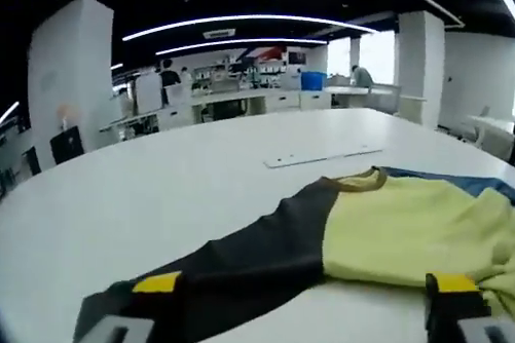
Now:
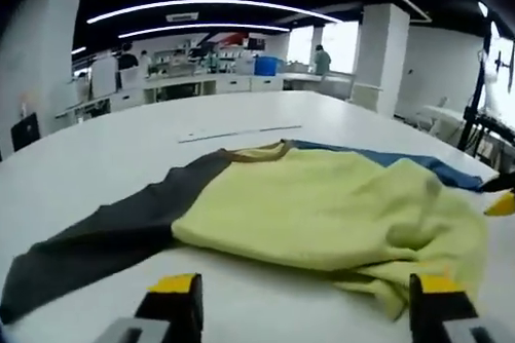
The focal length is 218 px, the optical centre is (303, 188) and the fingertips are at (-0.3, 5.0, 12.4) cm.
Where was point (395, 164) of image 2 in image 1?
[482, 193]
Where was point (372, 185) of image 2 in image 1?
[469, 213]
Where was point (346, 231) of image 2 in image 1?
[460, 255]
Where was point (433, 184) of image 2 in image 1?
[508, 208]
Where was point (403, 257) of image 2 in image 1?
[500, 271]
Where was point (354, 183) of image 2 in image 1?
[454, 211]
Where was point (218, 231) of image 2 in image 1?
[362, 263]
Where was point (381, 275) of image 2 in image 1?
[489, 286]
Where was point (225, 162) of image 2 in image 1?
[333, 192]
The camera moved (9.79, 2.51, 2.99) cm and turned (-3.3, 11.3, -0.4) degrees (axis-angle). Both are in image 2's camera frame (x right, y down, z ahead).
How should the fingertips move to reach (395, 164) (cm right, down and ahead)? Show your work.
Same point in image 1: (482, 193)
Lens distortion: too large to triangulate
Depth ≈ 25.9 cm
Right of the camera ≈ 11.6 cm
Down from the camera ≈ -3.0 cm
From the fingertips = (right, down, depth) - fingertips = (11.6, -3.0, 25.9) - (-0.3, 5.0, 12.4) = (11.9, -8.0, 13.5) cm
Between the fingers? no
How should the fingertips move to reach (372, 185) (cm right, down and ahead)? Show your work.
Same point in image 1: (469, 213)
Lens distortion: too large to triangulate
Depth ≈ 25.1 cm
Right of the camera ≈ 8.2 cm
Down from the camera ≈ -0.3 cm
From the fingertips = (right, down, depth) - fingertips = (8.2, -0.3, 25.1) - (-0.3, 5.0, 12.4) = (8.5, -5.3, 12.7) cm
Between the fingers? no
